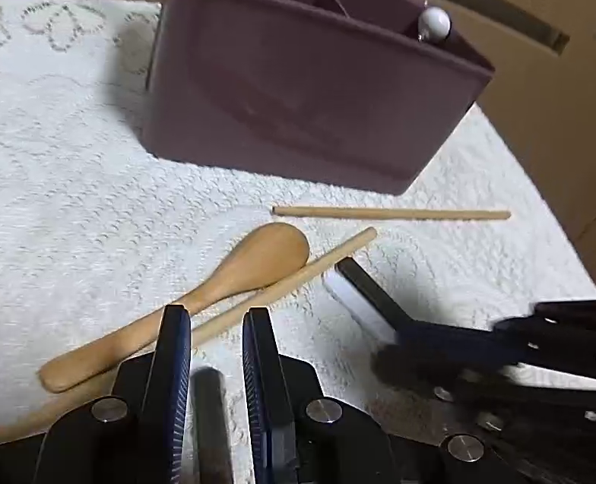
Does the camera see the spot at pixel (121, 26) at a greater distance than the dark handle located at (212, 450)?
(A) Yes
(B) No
(A) Yes
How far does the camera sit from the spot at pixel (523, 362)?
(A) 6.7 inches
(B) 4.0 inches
(A) 6.7 inches
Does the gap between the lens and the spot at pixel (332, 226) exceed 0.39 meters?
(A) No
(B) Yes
(A) No
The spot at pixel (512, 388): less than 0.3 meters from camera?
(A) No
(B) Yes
(B) Yes
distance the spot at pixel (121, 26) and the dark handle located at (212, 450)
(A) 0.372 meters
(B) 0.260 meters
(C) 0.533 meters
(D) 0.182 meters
(B) 0.260 meters
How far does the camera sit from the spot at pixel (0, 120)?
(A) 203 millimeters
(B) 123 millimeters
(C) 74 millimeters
(A) 203 millimeters
